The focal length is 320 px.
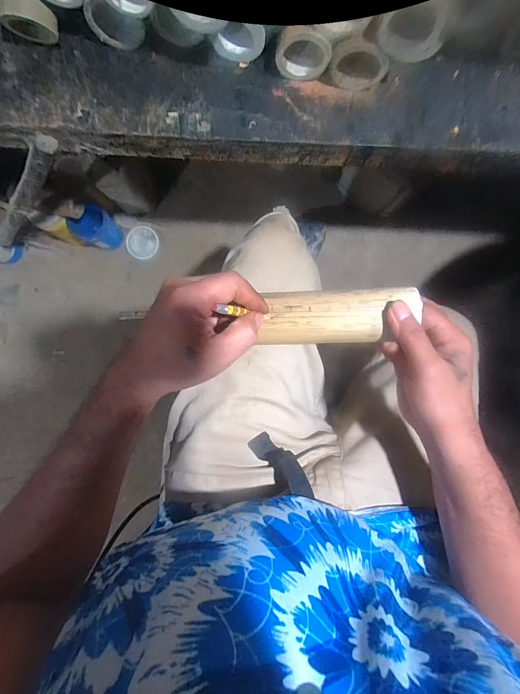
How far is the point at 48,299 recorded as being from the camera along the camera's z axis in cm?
87.0

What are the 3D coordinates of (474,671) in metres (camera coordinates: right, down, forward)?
(0.124, 0.187, 0.184)

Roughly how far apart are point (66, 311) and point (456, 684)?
1005mm

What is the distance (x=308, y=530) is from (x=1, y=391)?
1019mm

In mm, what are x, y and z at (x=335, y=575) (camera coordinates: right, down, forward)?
(56, 169, 235)

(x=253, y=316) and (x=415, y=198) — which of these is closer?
(x=253, y=316)

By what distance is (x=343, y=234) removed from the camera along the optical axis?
845mm

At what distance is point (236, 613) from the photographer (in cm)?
17.6

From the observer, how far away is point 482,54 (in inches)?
13.33

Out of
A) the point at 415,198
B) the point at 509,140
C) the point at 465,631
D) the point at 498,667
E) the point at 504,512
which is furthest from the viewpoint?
the point at 415,198

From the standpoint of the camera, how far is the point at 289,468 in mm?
323

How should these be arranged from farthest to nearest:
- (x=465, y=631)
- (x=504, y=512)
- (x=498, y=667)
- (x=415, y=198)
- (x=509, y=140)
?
(x=415, y=198), (x=509, y=140), (x=504, y=512), (x=465, y=631), (x=498, y=667)

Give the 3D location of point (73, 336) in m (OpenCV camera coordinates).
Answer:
(-0.531, -0.031, 0.907)

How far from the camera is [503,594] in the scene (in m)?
0.26

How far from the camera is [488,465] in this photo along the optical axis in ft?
0.85

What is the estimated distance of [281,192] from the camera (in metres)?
0.85

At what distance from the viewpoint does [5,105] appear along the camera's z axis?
1.130 feet

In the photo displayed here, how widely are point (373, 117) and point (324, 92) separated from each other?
0.197 ft

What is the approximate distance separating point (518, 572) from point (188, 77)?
558 mm

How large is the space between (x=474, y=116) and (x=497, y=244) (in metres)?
0.56

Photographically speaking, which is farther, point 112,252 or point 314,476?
point 112,252

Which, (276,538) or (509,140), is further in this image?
(509,140)

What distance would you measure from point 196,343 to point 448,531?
293 mm
